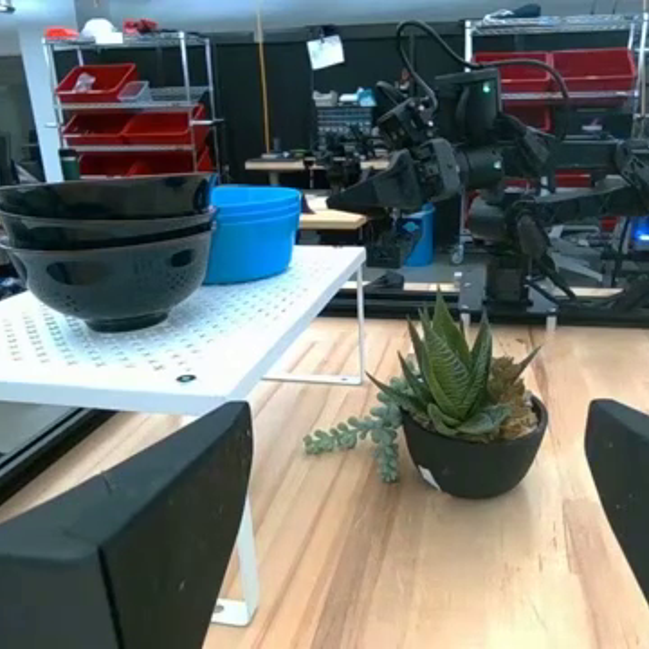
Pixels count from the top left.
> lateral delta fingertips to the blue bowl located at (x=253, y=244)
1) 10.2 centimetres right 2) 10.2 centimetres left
2) 10.2 centimetres left
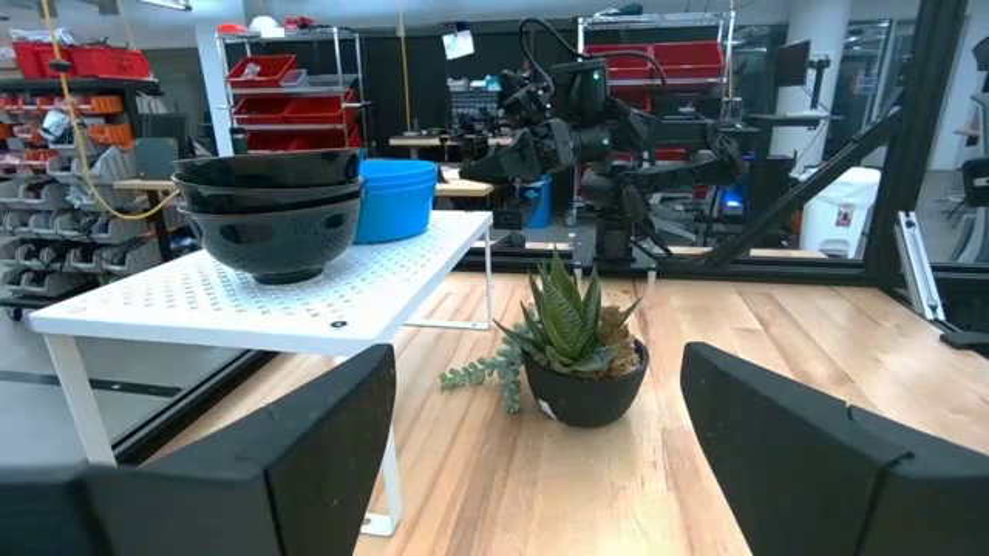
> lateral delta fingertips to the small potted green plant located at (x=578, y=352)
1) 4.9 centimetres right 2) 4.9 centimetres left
1) 4.9 centimetres right
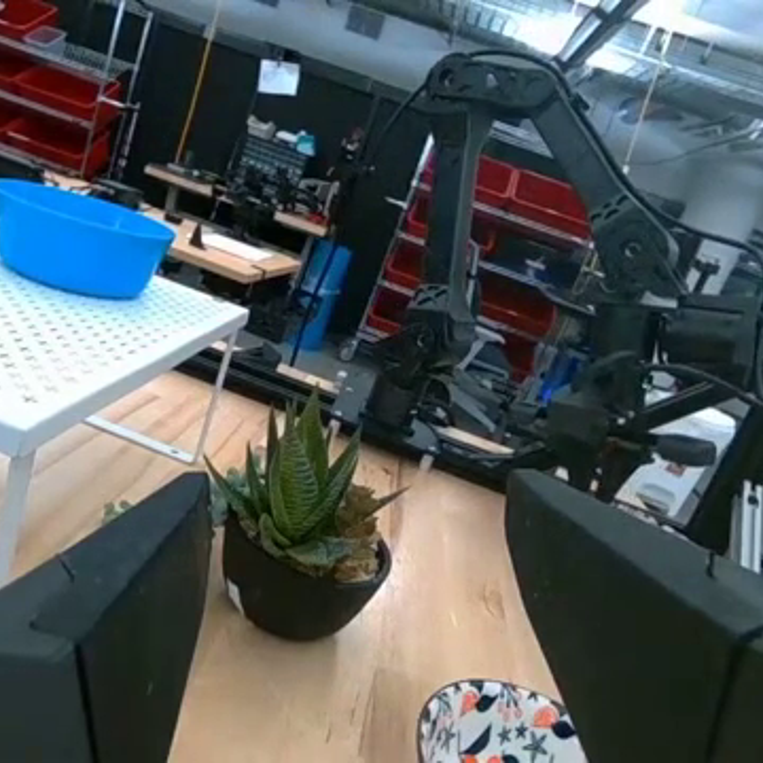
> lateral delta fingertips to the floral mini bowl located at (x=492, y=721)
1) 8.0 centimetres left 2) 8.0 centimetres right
2) 8.0 centimetres right
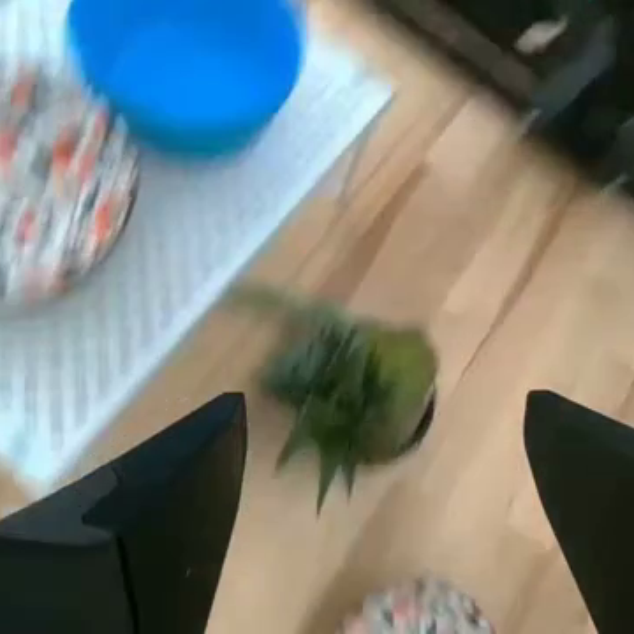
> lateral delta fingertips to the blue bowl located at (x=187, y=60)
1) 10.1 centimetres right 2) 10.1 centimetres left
2) 10.1 centimetres left
